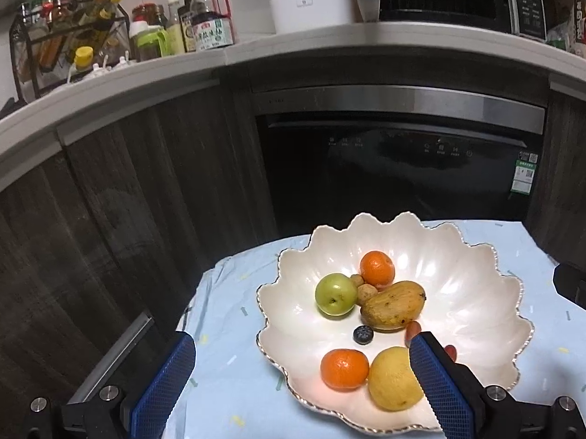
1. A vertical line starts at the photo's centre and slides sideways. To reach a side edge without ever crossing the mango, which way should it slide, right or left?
Left.
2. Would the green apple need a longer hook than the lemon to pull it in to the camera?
Yes.
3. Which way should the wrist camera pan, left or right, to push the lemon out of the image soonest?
Left.
